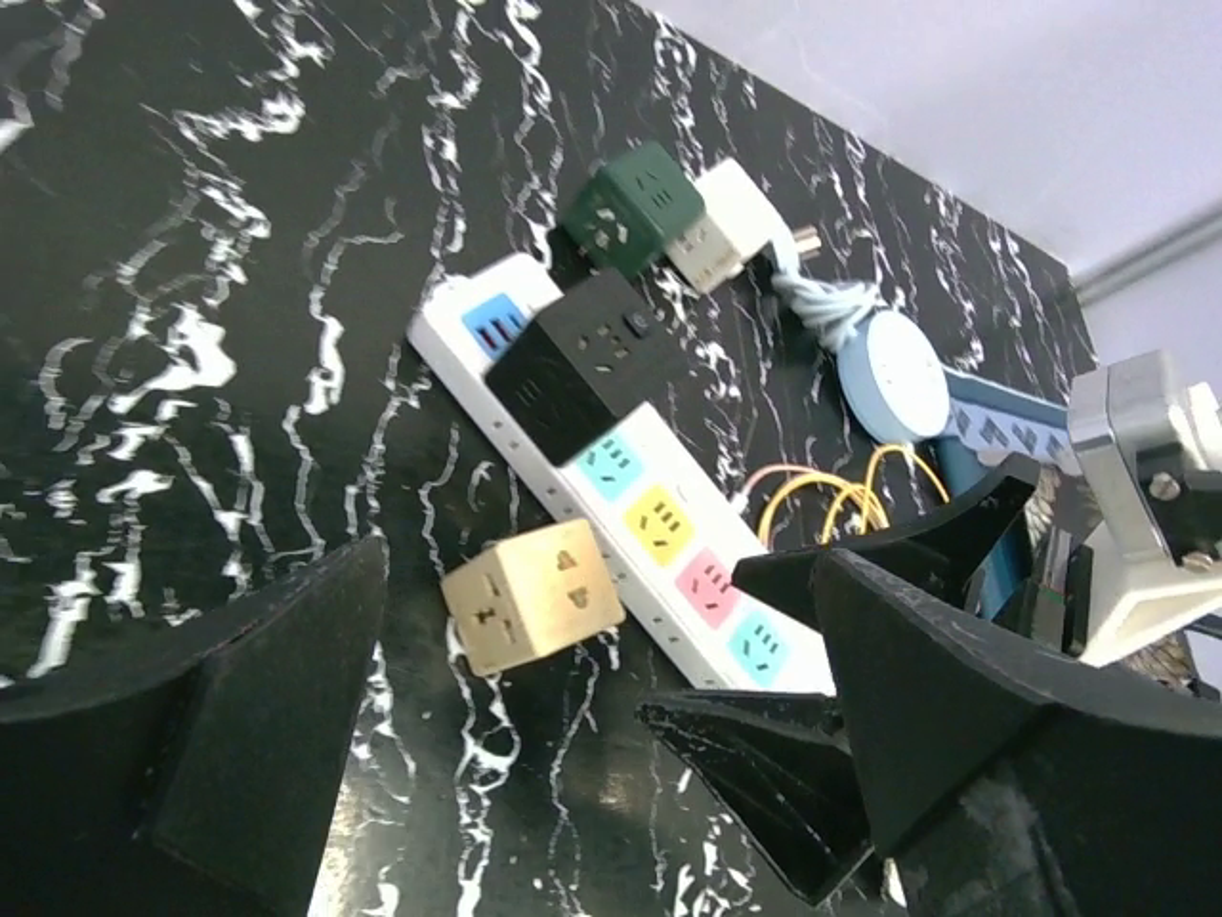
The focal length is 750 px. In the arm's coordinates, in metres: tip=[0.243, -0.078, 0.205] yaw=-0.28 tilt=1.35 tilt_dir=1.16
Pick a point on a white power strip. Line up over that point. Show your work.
White power strip: at (673, 539)
Where the gripper would land: (357, 690)
Offset right in the picture: about 0.138 m
Offset up in the picture: about 0.083 m
Picture right, in the arm's axes = (cos(yaw), sin(yaw)) = (cos(-0.28), sin(-0.28)) = (0.961, -0.276)
Picture up, in the arm's axes = (-sin(yaw), cos(yaw)) = (0.276, 0.961)
Move = offset right * picture right + offset up * picture up = 0.138 * (0.961, -0.276) + 0.083 * (0.276, 0.961) = (0.156, 0.042) m
New position = tip + move = (0.243, -0.078) + (0.156, 0.042) = (0.399, -0.036) m
Length of the move = sqrt(0.156^2 + 0.042^2) = 0.162 m
Lined up before moving (within 0.02 m)? 0.162 >= 0.02, so no
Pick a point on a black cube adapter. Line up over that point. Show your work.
Black cube adapter: at (592, 358)
Where the gripper would land: (357, 690)
Offset right in the picture: about 0.056 m
Offset up in the picture: about 0.131 m
Picture right, in the arm's axes = (cos(yaw), sin(yaw)) = (cos(-0.28), sin(-0.28)) = (0.961, -0.276)
Picture up, in the arm's axes = (-sin(yaw), cos(yaw)) = (0.276, 0.961)
Move = offset right * picture right + offset up * picture up = 0.056 * (0.961, -0.276) + 0.131 * (0.276, 0.961) = (0.090, 0.110) m
New position = tip + move = (0.243, -0.078) + (0.090, 0.110) = (0.333, 0.032) m
Length of the move = sqrt(0.090^2 + 0.110^2) = 0.142 m
Lined up before moving (within 0.02 m)? 0.142 >= 0.02, so no
